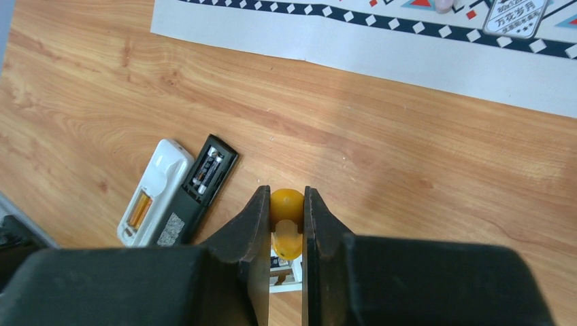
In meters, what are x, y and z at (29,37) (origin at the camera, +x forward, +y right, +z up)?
(0.469, -0.415, 0.201)

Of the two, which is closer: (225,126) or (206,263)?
(206,263)

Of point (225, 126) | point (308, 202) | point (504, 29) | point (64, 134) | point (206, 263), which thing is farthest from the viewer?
point (64, 134)

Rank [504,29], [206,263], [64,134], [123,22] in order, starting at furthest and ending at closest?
[64,134] > [123,22] > [504,29] > [206,263]

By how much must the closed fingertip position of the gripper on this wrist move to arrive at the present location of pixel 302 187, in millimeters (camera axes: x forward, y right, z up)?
(102, 20, -5)

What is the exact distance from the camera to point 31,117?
0.46 meters

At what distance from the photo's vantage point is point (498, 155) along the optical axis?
191 mm

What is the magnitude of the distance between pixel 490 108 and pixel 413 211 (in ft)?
0.28

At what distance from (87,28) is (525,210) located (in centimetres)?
52.4

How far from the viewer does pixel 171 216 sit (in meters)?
0.30

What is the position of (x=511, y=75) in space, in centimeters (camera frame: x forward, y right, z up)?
(18.8, 14.7, 5.6)

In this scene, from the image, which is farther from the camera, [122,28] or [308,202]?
[122,28]

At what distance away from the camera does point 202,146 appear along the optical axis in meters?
0.30

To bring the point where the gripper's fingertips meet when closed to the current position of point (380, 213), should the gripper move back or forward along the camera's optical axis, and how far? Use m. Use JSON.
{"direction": "forward", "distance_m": 0.073}

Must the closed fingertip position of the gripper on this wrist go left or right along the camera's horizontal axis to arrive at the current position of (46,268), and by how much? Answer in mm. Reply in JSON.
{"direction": "left", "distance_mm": 22}

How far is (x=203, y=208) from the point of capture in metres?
0.28

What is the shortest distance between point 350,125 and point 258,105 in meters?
0.09

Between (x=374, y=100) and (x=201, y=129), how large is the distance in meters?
0.17

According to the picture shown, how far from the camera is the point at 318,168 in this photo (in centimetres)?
24.5

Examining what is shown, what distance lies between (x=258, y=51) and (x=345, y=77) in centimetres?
8.9

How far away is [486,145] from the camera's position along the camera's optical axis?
194 mm

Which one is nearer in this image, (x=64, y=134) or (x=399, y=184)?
(x=399, y=184)

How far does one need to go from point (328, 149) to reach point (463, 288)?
0.21 meters

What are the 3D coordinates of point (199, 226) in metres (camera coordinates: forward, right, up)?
(0.299, -0.089, -0.067)

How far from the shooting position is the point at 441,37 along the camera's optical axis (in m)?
0.21

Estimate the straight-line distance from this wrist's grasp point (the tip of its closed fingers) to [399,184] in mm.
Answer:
113

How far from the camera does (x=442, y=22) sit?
0.21 m
